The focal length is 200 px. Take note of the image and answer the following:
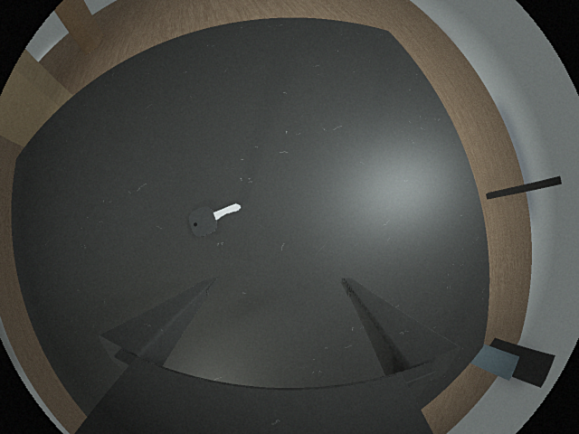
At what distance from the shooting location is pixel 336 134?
20.7 centimetres

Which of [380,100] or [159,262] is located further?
[380,100]

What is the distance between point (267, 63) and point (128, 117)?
0.20 metres

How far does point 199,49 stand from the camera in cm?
19.1

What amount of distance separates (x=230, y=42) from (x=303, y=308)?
370mm

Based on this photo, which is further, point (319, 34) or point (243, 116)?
point (319, 34)

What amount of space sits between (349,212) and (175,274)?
0.627 feet

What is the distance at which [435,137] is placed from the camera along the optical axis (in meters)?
0.24

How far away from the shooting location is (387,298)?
0.20m

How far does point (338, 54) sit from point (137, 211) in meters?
0.35

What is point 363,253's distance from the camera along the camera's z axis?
19.8cm

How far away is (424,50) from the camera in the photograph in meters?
1.30

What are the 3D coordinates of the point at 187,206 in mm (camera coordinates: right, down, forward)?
(-100, -10, 174)

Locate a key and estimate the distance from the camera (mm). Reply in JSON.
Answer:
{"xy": [208, 219], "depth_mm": 173}

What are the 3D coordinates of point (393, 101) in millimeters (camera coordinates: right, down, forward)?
(157, -175, 231)

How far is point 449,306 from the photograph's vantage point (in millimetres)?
218

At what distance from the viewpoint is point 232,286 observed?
0.17 metres
